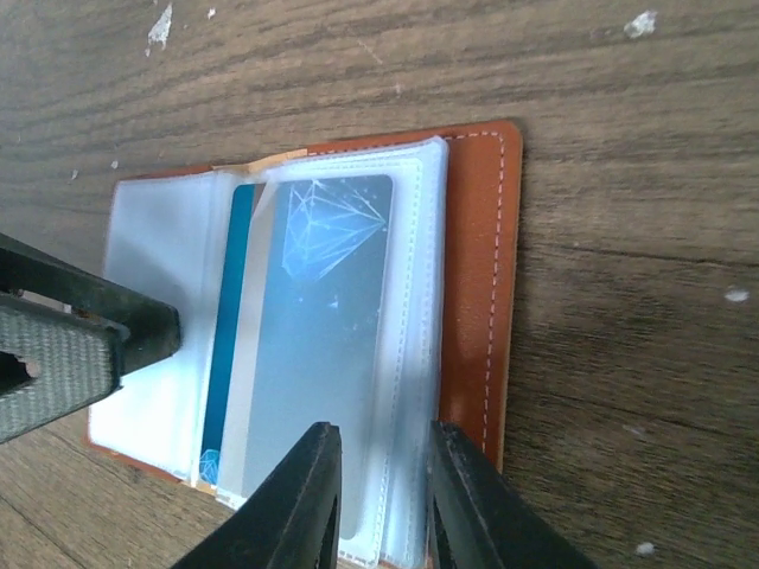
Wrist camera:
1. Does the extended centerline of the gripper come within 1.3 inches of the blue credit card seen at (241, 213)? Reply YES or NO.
NO
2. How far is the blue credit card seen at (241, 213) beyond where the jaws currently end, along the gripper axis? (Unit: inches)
2.3
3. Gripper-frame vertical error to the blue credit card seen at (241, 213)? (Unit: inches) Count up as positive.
1.3
